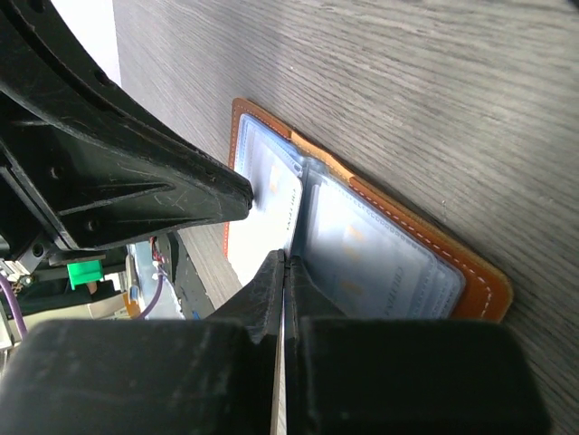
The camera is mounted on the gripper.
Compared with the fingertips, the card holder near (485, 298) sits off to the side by 5.0 cm to the right.
